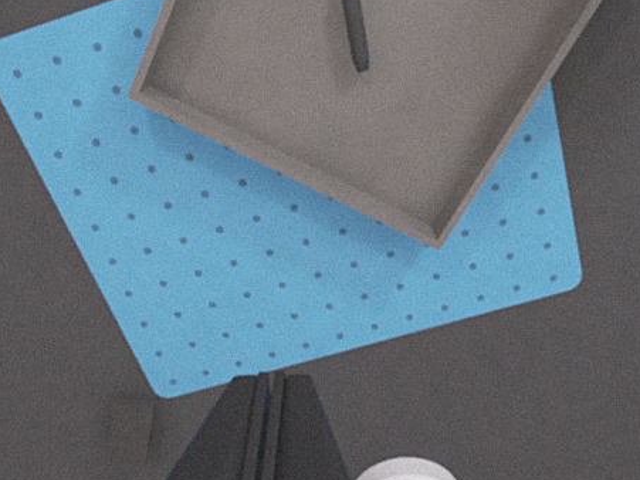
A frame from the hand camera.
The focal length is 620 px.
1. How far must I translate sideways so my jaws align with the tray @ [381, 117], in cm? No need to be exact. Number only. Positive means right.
4
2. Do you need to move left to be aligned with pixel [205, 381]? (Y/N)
Y.
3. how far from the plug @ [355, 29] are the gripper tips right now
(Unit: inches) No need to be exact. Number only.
11
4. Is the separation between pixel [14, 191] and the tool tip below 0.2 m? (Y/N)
N.
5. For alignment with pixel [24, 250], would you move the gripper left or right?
left
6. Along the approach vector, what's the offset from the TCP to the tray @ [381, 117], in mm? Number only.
286
